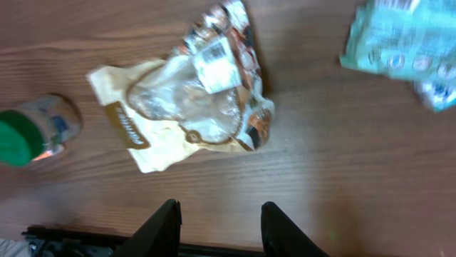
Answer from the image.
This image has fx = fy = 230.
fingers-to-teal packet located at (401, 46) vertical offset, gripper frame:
up 2.1 inches
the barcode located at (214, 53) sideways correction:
left 0.5 inches
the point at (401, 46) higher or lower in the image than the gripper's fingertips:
higher
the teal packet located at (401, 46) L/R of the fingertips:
right
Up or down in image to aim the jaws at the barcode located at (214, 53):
up
